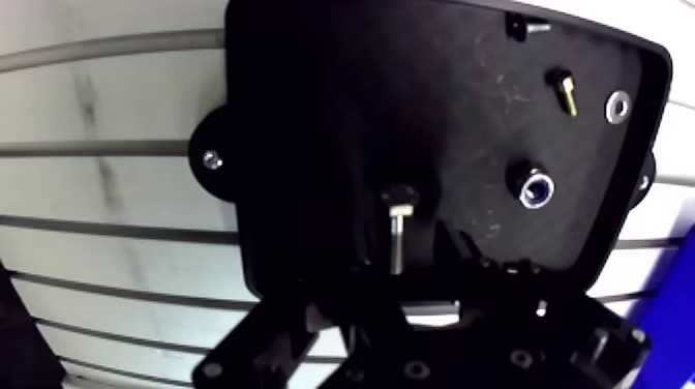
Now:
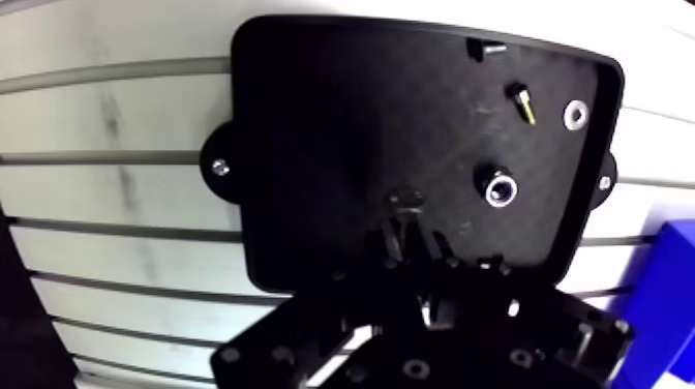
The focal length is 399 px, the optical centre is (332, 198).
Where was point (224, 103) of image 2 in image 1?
[218, 85]
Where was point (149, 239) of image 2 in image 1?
[134, 239]
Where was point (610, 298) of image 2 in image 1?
[632, 302]
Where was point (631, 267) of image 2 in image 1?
[656, 271]
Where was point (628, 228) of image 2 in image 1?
[656, 229]
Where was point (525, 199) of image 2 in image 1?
[560, 199]
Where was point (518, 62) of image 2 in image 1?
[561, 44]
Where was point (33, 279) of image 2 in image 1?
[13, 280]
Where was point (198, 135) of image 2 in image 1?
[186, 121]
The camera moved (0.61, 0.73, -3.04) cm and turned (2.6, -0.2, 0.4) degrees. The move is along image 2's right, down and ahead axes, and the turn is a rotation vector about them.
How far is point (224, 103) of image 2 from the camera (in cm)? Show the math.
Match in image 1: (218, 85)
Lens distortion: too large to triangulate
Estimated depth ≈ 19.0 cm
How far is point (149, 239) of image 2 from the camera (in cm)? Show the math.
Match in image 1: (134, 239)
Lens distortion: too large to triangulate
Estimated depth ≈ 23.1 cm
